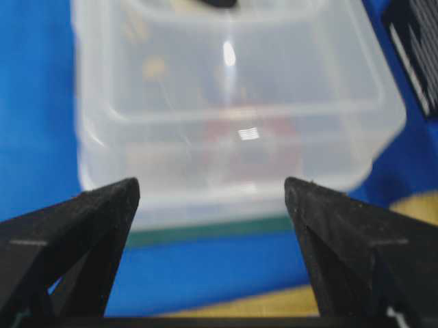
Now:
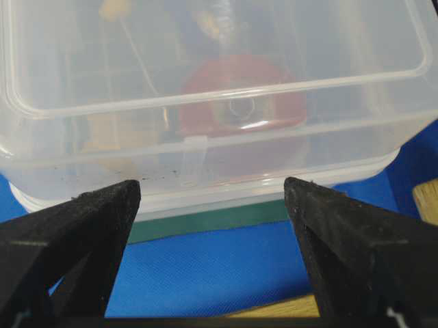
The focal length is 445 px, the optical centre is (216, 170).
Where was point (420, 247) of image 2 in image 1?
on the gripper
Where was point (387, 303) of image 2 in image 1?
on the gripper
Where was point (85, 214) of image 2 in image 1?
on the gripper
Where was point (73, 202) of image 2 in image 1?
on the gripper
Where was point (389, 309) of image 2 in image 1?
on the gripper
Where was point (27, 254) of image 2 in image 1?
on the gripper
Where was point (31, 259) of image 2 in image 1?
on the gripper
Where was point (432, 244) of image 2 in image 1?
on the gripper
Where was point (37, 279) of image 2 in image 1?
on the gripper
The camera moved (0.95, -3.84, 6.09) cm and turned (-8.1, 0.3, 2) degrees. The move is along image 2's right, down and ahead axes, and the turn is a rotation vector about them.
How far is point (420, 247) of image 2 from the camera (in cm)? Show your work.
Match in image 1: it moves with the camera, so can't triangulate
Estimated depth: about 8.6 cm
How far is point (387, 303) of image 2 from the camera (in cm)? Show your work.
Match in image 1: it moves with the camera, so can't triangulate
Estimated depth: about 8.4 cm
